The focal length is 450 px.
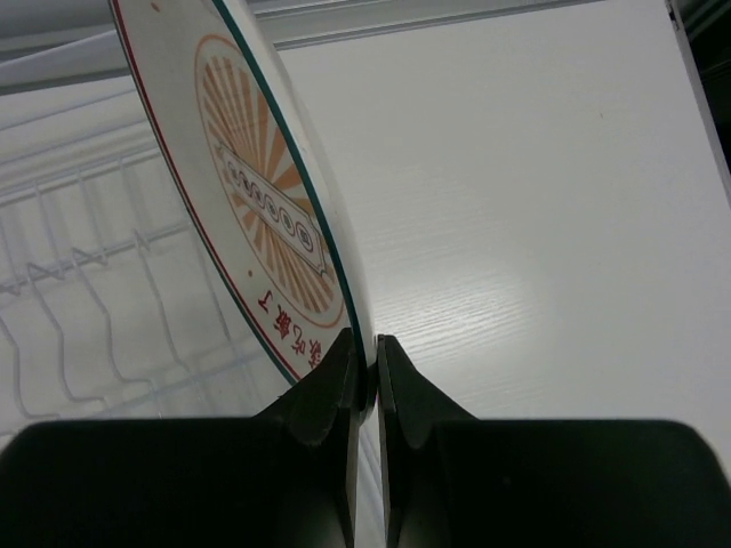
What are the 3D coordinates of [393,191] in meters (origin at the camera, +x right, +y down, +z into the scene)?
(0.016, -0.071, 0.363)

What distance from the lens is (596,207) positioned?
380 millimetres

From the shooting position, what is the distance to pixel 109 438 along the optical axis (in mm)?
33

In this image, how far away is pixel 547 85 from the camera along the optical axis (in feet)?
1.28

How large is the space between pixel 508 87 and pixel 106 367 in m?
0.39

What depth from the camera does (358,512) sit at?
32.8 cm

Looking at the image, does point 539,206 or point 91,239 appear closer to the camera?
point 91,239

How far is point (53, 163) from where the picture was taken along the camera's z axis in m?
0.34

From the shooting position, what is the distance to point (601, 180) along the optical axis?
38.3 centimetres

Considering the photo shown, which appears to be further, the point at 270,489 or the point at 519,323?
the point at 519,323

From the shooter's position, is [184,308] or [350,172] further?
[350,172]

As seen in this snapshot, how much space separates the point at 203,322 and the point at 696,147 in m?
0.45

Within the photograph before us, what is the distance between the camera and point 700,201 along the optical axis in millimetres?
391

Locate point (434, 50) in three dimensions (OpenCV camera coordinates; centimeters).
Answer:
(5.2, -19.6, 38.3)

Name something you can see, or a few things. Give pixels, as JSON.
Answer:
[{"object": "sunburst plate", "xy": [252, 194]}]

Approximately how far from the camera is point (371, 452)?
13.12 inches

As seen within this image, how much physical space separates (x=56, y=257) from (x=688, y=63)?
0.56m

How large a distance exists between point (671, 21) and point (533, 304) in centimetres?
30.1
